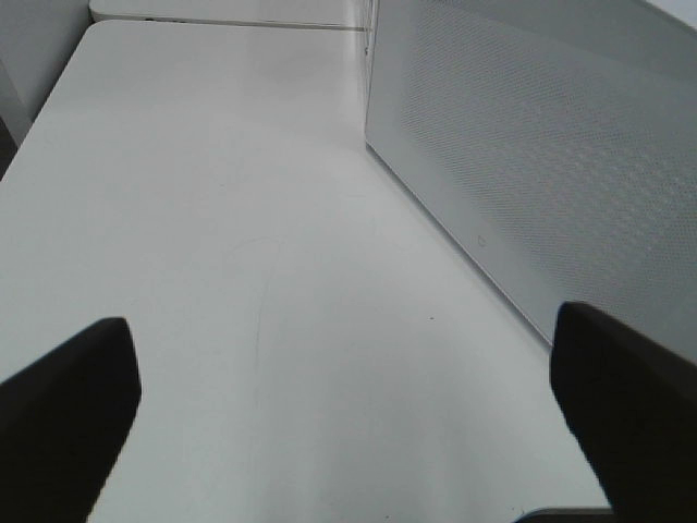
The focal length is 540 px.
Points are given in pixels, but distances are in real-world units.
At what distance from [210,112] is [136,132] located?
0.08 metres

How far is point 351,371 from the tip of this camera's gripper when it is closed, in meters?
0.28

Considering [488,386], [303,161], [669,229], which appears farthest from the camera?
[303,161]

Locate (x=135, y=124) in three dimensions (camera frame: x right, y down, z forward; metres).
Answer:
(-0.217, -0.116, 0.557)

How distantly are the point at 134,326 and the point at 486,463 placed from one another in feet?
0.87

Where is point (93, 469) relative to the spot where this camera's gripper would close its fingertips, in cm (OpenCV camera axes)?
(-4.8, 1.2, -1.9)

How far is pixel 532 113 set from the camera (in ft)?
1.12

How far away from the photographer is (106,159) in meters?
0.52

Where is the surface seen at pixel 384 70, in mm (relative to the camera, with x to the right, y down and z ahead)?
(34, -146, 471)

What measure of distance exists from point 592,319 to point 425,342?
12.01 inches

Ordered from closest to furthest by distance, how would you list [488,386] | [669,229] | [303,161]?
[669,229] → [488,386] → [303,161]

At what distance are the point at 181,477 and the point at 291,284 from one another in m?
0.16

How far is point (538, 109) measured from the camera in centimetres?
33.7

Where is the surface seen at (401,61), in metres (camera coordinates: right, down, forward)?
(0.045, -0.145, 0.445)

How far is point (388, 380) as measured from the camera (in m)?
0.39

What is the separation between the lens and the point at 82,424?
0.10m

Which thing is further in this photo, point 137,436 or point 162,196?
point 162,196

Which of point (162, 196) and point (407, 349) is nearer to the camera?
point (407, 349)

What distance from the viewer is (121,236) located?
45.9 centimetres

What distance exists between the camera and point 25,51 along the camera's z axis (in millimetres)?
560

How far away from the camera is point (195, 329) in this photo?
40.4 centimetres

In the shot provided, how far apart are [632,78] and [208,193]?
354 mm

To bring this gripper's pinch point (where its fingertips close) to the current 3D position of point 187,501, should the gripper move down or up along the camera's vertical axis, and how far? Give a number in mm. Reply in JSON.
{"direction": "down", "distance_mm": 127}

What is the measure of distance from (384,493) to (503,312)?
6.64 inches

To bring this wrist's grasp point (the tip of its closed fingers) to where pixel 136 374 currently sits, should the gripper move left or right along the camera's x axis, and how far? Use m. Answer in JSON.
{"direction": "left", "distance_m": 0.047}

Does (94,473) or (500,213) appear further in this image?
(500,213)

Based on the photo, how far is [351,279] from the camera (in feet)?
1.45
